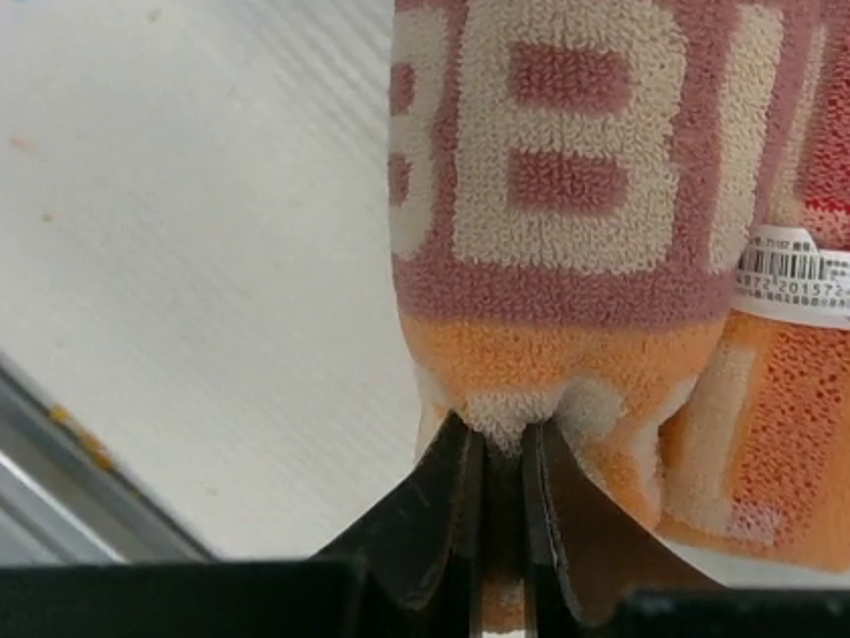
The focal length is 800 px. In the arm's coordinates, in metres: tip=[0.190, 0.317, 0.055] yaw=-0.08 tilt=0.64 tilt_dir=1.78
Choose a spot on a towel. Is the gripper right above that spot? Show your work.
Towel: pixel (678, 47)
Going straight down, the gripper lands at: (546, 357)
Offset right in the image: about 0.029 m
Offset up in the image: about 0.067 m
Image right, in the arm's axes = (cos(yaw), sin(yaw)) = (cos(-0.08), sin(-0.08)) = (0.997, -0.080)
Image up, in the arm's axes = (-sin(yaw), cos(yaw)) = (0.080, 0.997)
Move = offset right * image right + offset up * image up = 0.029 * (0.997, -0.080) + 0.067 * (0.080, 0.997) = (0.034, 0.064) m
Goal = tip + move = (0.190, 0.317) + (0.034, 0.064) = (0.224, 0.381) m
Distance to move = sqrt(0.034^2 + 0.064^2) = 0.072 m
Lined up (within 0.02 m)? 0.072 >= 0.02, so no
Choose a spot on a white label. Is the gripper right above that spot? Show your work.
White label: pixel (790, 280)
Going straight down, the gripper lands at: (546, 357)
Offset right in the image: about 0.051 m
Offset up in the image: about 0.026 m
Image right, in the arm's axes = (cos(yaw), sin(yaw)) = (cos(-0.08), sin(-0.08)) = (0.997, -0.080)
Image up, in the arm's axes = (-sin(yaw), cos(yaw)) = (0.080, 0.997)
Move = offset right * image right + offset up * image up = 0.051 * (0.997, -0.080) + 0.026 * (0.080, 0.997) = (0.053, 0.022) m
Goal = tip + move = (0.190, 0.317) + (0.053, 0.022) = (0.243, 0.339) m
Distance to move = sqrt(0.053^2 + 0.022^2) = 0.057 m
Lined up (within 0.02 m)? 0.057 >= 0.02, so no
